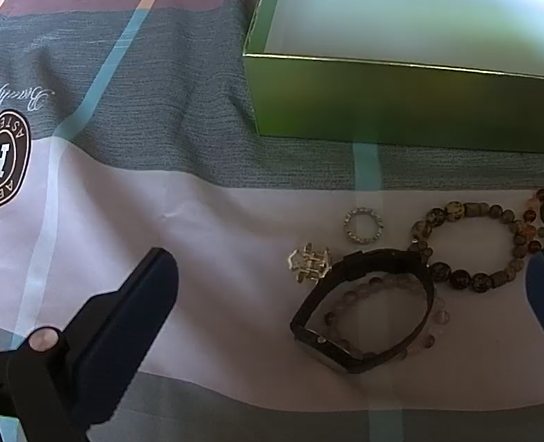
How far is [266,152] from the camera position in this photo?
25.8 cm

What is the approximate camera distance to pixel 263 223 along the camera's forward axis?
241mm

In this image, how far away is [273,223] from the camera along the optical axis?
241 millimetres

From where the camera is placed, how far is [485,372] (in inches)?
7.65

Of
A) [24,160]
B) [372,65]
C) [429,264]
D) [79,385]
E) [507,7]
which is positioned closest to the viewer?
[79,385]

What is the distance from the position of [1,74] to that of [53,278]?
0.661ft

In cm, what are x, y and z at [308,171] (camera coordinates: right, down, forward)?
(2.1, -2.9, 25.1)

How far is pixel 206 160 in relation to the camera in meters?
0.261

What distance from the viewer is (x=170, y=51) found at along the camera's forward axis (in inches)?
12.00

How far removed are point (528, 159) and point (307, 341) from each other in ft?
0.587

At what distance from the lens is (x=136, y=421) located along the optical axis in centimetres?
20.3

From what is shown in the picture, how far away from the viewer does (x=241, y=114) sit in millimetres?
270

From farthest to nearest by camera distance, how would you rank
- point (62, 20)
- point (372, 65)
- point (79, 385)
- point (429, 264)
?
1. point (62, 20)
2. point (429, 264)
3. point (372, 65)
4. point (79, 385)

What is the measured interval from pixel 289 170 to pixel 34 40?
0.281 meters

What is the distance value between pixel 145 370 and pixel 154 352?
12mm

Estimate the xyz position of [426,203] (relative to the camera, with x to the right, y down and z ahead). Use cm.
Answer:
(8.8, -0.8, 23.6)

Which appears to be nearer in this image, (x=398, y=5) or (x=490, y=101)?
(x=490, y=101)

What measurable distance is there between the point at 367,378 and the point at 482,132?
154 mm

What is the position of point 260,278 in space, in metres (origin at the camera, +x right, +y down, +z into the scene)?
(-0.007, 0.031, 0.229)

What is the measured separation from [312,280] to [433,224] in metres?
0.074

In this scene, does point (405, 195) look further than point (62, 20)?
No

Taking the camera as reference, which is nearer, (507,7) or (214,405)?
(214,405)

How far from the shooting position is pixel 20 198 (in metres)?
0.264
